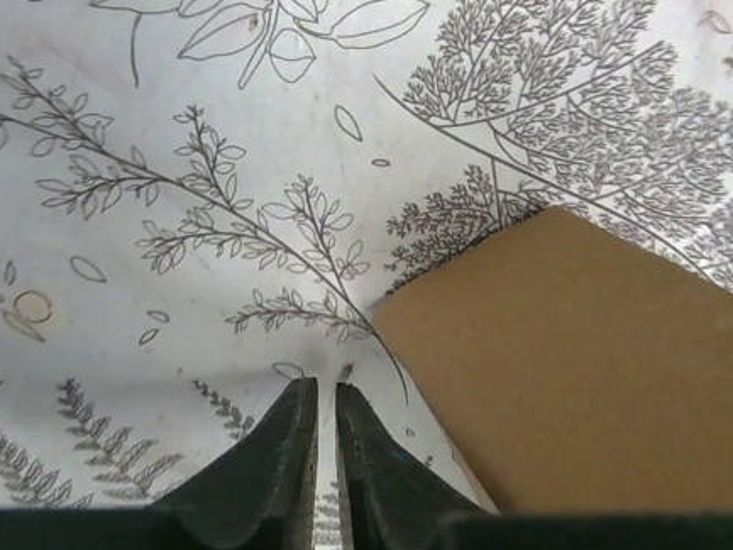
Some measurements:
**Question:** Figure out whether the small brown corrugated-cardboard express box at pixel [595, 379] lies left or right of the hand.
**Answer:** Right.

